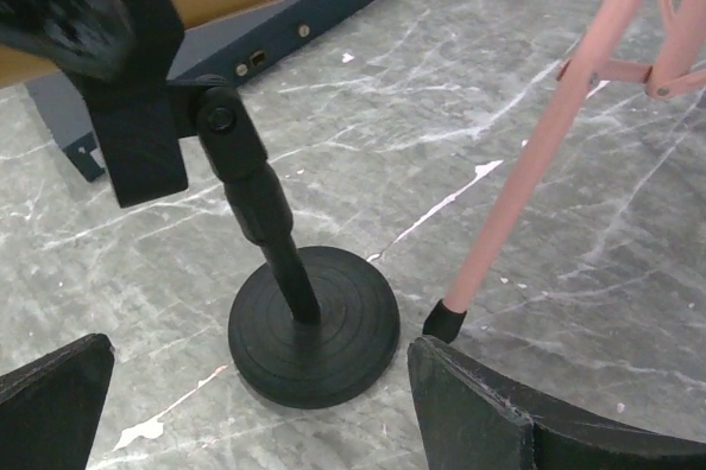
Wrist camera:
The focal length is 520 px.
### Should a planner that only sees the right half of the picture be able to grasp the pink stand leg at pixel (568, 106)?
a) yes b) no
a

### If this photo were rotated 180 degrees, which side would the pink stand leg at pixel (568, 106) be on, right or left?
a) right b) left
b

